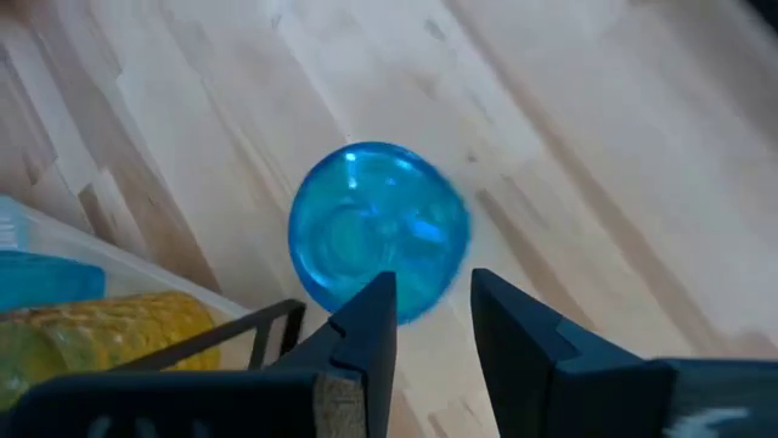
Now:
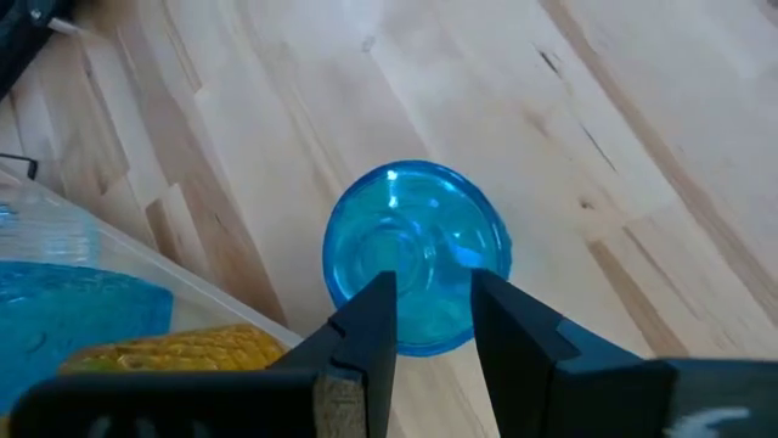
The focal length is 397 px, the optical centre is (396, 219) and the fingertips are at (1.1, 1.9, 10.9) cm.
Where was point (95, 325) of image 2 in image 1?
[20, 297]
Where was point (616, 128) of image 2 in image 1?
[493, 87]
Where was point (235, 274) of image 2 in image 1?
[168, 249]
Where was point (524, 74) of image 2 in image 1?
[415, 44]
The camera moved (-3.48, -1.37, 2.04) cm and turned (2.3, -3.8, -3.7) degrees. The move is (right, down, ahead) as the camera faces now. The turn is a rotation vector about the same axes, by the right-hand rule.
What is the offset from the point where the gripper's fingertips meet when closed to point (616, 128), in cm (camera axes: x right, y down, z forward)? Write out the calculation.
In image 1: (493, 87)
Lens distortion: small
With the camera's turn undone = (493, 87) rotated by (-2.3, 3.8, 3.7) degrees = (528, 110)
Disparity in x = 528 - 616 = -88 px
Pixels from centre = 528 - 396 = 132 px
Depth = (focal length × move right - pixels from centre × move ahead) / disparity = (397 × (-3.48) - 132 × 2.04) / (-88) = (-1381.56 - 269.28) / (-88) = -1650.84 / (-88) = 18.8 cm
Right of the camera ≈ 10.6 cm
Down from the camera ≈ -4.3 cm
From the fingertips = (right, down, depth) - fingertips = (10.6, -4.3, 18.8) - (1.1, 1.9, 10.9) = (9.5, -6.2, 7.9) cm
Is that point where the fingertips would close? no
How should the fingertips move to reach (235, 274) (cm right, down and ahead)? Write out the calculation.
In image 1: (168, 249)
Lens distortion: small
With the camera's turn undone = (168, 249) rotated by (-2.3, 3.8, 3.7) degrees = (199, 250)
Disparity in x = 199 - 235 = -36 px
Pixels from centre = 199 - 396 = -197 px
Depth = (focal length × move right - pixels from centre × move ahead) / disparity = (397 × (-3.48) - (-197) × 2.04) / (-36) = (-1381.56 - (-401.88)) / (-36) = -979.68 / (-36) = 27.2 cm
Right of the camera = (x - centre x) × depth / focal length = (235 - 396) × 27.2 / 397 = -11.0 cm
Down from the camera = (y - centre y) × depth / focal length = (274 - 219) × 27.2 / 397 = 3.8 cm
From the fingertips = (right, down, depth) - fingertips = (-11.0, 3.8, 27.2) - (1.1, 1.9, 10.9) = (-12.1, 1.9, 16.3) cm
Is that point where the fingertips would close? no
